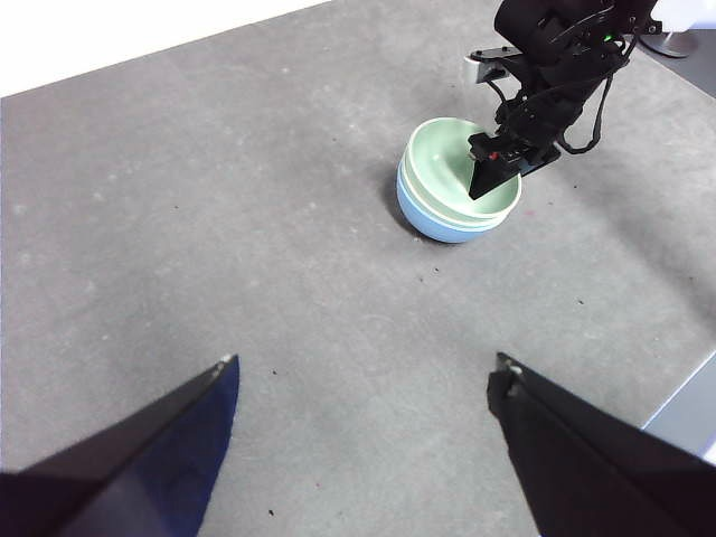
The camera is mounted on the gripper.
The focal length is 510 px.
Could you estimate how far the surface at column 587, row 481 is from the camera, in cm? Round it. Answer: about 9 cm
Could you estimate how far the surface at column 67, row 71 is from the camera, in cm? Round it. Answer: about 70 cm
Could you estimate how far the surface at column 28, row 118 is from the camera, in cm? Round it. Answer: about 65 cm
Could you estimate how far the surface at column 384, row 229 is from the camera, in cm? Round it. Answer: about 61 cm
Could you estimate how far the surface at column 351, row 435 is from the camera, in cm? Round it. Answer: about 46 cm
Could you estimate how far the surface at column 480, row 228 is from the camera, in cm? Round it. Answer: about 55 cm
